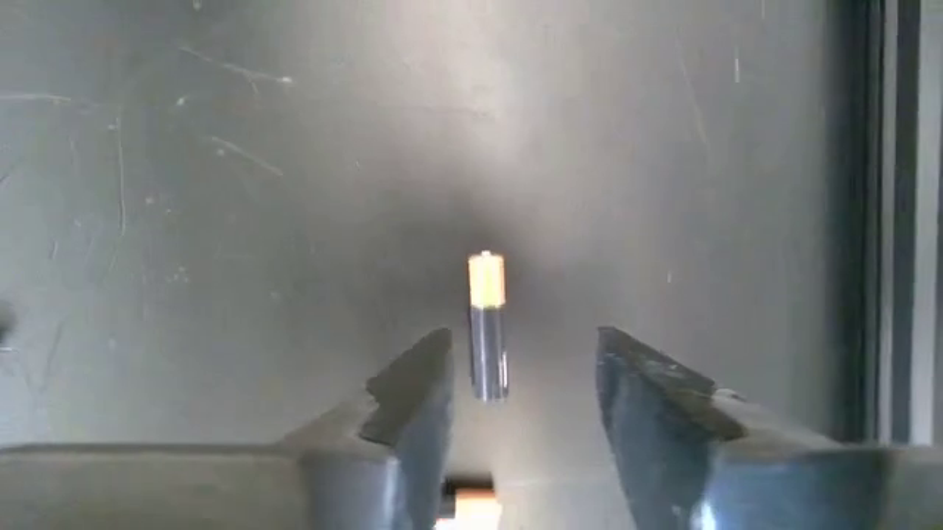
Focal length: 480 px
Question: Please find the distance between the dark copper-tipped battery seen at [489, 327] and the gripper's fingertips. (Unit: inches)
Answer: 1.6

